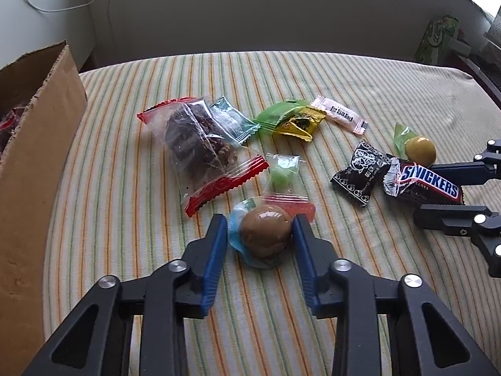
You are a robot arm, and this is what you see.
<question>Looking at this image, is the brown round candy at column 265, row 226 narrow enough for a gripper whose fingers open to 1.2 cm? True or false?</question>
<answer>false</answer>
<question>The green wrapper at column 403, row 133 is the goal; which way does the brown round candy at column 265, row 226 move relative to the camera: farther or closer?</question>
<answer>farther</answer>
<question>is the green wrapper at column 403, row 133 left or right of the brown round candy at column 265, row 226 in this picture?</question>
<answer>right</answer>
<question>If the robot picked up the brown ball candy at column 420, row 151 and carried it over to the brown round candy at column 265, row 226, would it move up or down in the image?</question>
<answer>down</answer>
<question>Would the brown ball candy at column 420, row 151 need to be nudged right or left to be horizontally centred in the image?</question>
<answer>left</answer>
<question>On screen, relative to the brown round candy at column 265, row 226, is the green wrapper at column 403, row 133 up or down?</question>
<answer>up</answer>
